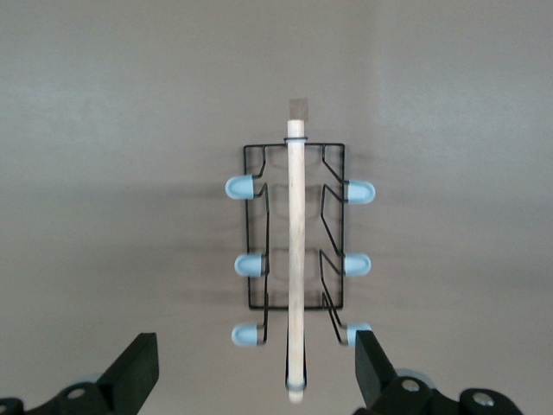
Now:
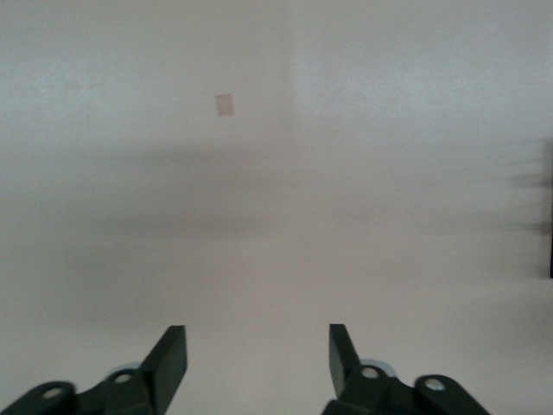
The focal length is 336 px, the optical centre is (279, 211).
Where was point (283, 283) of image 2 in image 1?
[347, 320]
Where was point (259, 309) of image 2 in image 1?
[316, 351]
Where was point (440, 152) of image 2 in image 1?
[539, 176]
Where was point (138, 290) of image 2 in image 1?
[173, 321]
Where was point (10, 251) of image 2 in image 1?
[27, 265]
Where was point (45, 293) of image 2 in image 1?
[60, 319]
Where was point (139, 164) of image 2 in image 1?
[193, 172]
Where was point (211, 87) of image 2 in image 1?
[285, 90]
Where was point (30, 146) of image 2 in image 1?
[70, 144]
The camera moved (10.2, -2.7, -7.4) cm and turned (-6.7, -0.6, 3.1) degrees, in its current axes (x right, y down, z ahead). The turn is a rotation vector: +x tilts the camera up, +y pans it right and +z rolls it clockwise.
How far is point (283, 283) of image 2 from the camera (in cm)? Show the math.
Same point in image 1: (347, 320)
Lens distortion: small
Corrected for the turn = (347, 320) rotated by (6.7, 0.6, -3.1) degrees = (353, 274)
Shift in x = 353 − 283 = 70 px
Pixels from centre = 353 − 279 = 74 px
Depth = (focal length × move right − pixels from centre × move ahead) / shift = (336 × 10.2 − 74 × (-7.4)) / 70 = (3427.2 − (-547.6)) / 70 = 3974.8 / 70 = 56.8 cm
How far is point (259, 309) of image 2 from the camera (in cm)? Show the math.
Same point in image 1: (316, 351)
Lens distortion: small
Corrected for the turn = (316, 351) rotated by (6.7, 0.6, -3.1) degrees = (324, 305)
Shift in x = 324 − 259 = 65 px
Pixels from centre = 324 − 279 = 45 px
Depth = (focal length × move right − pixels from centre × move ahead) / shift = (336 × 10.2 − 45 × (-7.4)) / 65 = (3427.2 − (-333)) / 65 = 3760.2 / 65 = 57.8 cm
